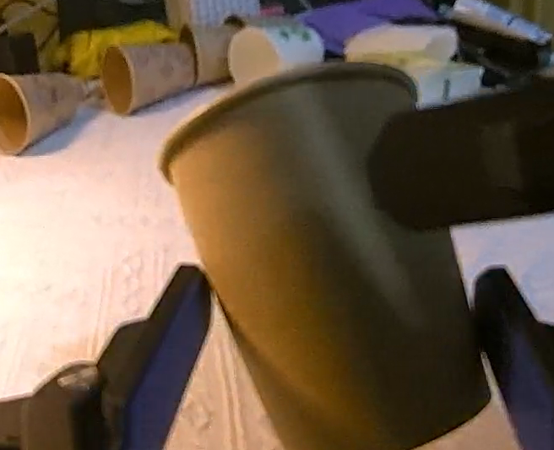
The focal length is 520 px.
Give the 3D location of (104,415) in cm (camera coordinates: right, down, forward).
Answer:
(-2.8, 3.1, 7.7)

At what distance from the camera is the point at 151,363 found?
0.292 ft

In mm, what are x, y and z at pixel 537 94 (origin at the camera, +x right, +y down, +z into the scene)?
(34, -16, 60)

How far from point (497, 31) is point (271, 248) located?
54.6 cm

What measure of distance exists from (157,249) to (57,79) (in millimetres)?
258

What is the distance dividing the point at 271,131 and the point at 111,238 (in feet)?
0.79

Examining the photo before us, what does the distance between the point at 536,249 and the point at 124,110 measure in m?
0.40

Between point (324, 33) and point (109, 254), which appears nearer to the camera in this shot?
point (109, 254)

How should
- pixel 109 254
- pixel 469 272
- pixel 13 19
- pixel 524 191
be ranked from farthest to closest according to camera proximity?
pixel 13 19 → pixel 109 254 → pixel 469 272 → pixel 524 191

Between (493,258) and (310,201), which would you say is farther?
(493,258)

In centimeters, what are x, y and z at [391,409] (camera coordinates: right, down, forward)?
(2.1, 3.7, 9.5)

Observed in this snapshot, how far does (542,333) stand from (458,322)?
0.02 m

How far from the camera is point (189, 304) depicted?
110 millimetres

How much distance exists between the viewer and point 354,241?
0.10 m

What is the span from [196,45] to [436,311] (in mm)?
469

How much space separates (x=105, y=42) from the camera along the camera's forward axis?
520mm

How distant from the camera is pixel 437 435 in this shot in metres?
0.10

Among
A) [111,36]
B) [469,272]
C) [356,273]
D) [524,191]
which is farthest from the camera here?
[111,36]

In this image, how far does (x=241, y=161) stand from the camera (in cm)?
10.3

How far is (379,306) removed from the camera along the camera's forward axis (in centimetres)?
9.6

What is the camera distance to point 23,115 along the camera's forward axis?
44.3 centimetres

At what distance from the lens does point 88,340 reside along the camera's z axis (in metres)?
0.24

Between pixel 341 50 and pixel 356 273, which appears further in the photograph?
pixel 341 50
